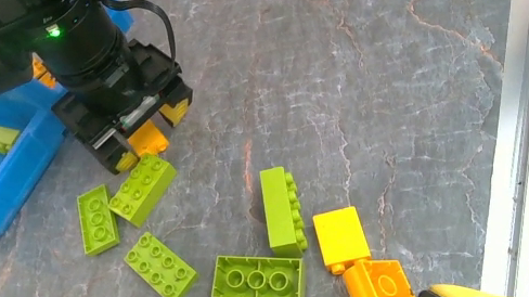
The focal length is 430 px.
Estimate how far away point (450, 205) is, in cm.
30.1
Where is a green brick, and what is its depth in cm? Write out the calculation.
Location: (246, 282)
Endpoints: (214, 281), (304, 284)
Size in the image = sqrt((304 - 214)^2 + (284 - 281)^2) = 90 px
Physical size: about 6.6 cm
Distance from the camera = focal length * physical size / size in the image = 430 * 6.6 / 90 = 31.5 cm
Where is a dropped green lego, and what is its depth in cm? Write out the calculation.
Location: (287, 241)
Endpoints: (274, 168), (290, 257)
Size in the image = sqrt((290 - 274)^2 + (257 - 168)^2) = 90 px
Physical size: about 6.7 cm
Distance from the camera = focal length * physical size / size in the image = 430 * 6.7 / 90 = 32.0 cm
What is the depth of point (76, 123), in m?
0.35
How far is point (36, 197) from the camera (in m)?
0.46
